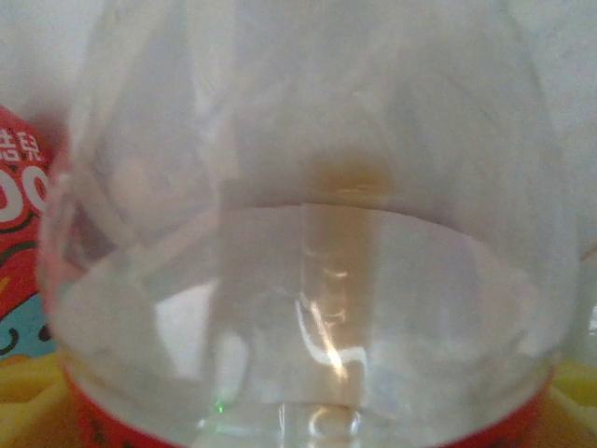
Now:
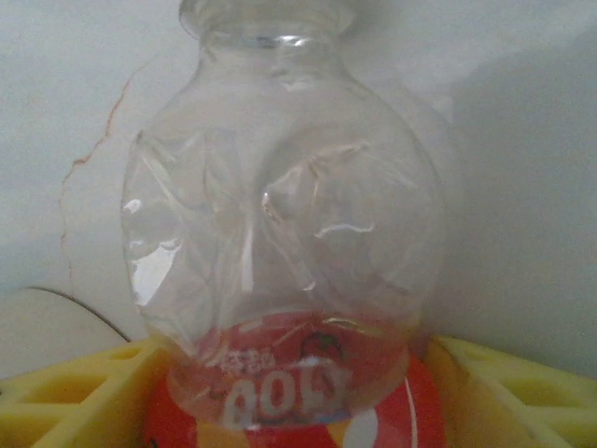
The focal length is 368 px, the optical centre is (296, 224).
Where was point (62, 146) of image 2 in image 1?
out of view
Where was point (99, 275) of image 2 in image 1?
out of view
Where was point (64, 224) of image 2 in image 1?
out of view
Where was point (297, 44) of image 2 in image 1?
out of view
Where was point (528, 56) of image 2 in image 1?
out of view
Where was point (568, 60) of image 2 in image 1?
out of view
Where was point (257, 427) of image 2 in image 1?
out of view
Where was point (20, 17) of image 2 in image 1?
out of view
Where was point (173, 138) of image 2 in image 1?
out of view
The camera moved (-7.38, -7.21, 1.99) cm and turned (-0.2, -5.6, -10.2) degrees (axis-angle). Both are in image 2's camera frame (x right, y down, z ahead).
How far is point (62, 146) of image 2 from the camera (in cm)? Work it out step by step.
In image 1: out of view, so can't triangulate
Estimated depth ≈ 14.6 cm
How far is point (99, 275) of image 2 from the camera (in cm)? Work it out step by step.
In image 1: out of view, so can't triangulate
Estimated depth ≈ 15.5 cm
